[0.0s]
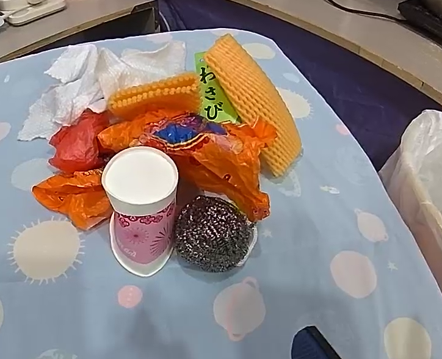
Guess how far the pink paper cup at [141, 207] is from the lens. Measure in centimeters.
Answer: About 23.9cm.
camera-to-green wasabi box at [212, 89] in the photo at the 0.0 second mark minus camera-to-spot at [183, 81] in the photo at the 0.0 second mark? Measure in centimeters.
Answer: About 8.9cm.
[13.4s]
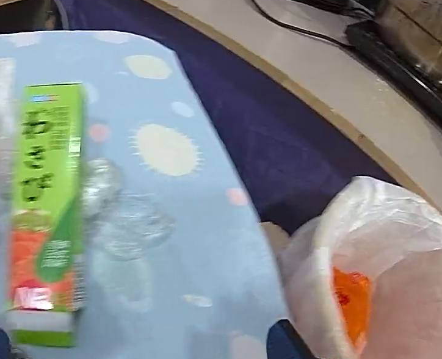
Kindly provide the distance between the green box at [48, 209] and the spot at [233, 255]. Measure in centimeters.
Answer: About 15.2cm.
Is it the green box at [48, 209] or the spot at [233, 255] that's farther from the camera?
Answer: The spot at [233, 255].
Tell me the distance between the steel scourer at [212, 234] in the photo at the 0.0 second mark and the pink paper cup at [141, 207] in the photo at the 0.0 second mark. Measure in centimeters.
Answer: About 5.9cm.
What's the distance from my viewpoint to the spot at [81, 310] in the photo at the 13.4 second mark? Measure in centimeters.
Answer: About 22.0cm.
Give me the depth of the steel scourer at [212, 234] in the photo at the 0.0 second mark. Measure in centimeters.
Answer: About 27.0cm.
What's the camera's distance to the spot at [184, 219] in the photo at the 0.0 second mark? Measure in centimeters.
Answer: About 27.8cm.
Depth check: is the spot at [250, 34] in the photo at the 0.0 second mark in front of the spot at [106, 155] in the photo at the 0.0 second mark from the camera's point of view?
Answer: Nope.
